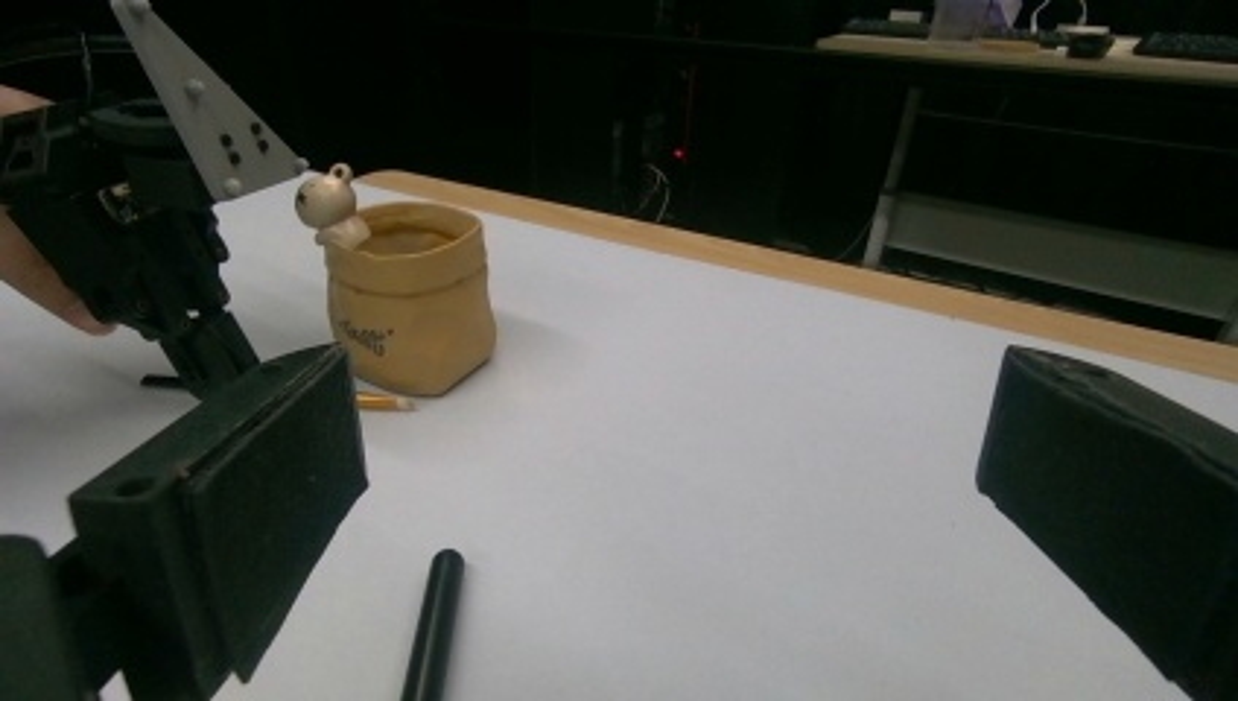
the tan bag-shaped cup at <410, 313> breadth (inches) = 3.1
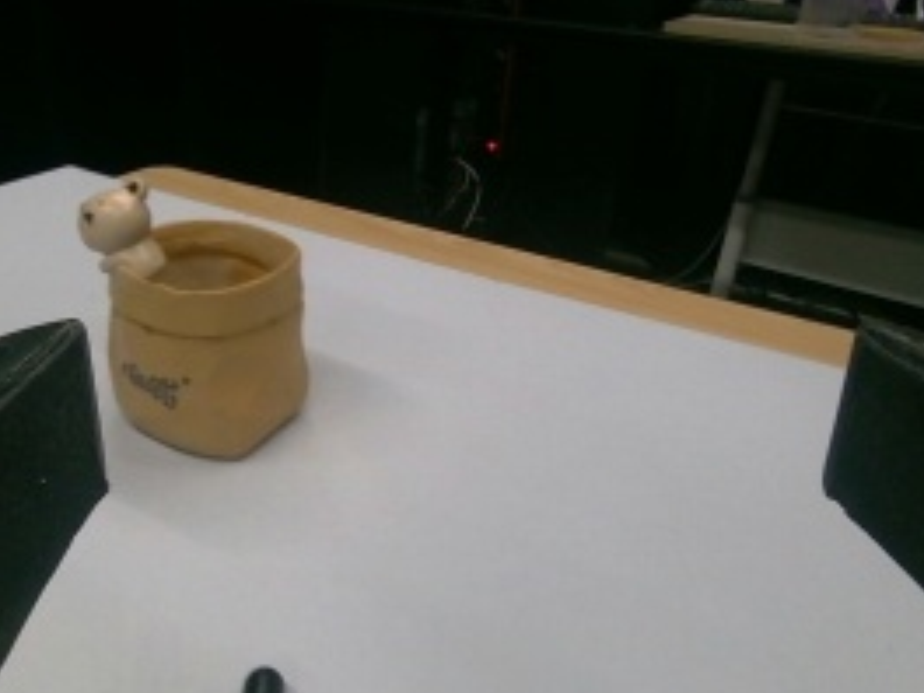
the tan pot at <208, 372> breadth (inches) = 2.9
